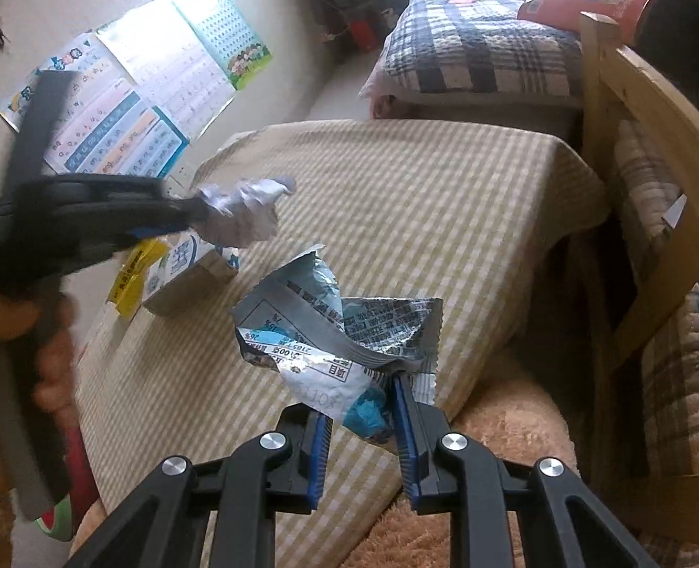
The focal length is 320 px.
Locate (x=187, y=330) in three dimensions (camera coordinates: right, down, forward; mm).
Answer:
(-156, 43, 282)

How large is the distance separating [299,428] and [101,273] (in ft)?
2.785

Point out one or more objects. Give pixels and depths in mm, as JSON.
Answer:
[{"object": "crinkled silver-blue snack wrapper", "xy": [339, 337], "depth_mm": 115}]

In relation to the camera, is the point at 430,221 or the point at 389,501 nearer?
the point at 389,501

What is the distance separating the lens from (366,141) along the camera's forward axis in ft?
1.052

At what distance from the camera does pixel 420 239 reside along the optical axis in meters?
0.217

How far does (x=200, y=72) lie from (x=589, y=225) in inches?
50.31

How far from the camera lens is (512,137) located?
23.3 centimetres

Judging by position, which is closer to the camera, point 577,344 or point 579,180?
point 579,180

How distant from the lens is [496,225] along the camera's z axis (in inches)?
7.67

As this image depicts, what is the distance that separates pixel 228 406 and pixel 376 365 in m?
0.155

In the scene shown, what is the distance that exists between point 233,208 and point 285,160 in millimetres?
178

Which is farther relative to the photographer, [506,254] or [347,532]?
[506,254]

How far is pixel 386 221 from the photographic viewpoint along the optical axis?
0.239 metres

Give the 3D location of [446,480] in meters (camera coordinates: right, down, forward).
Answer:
(0.023, 0.047, 0.064)

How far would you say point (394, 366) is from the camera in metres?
0.111

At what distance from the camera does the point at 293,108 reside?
4.781 ft

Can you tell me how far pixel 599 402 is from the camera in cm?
27.7
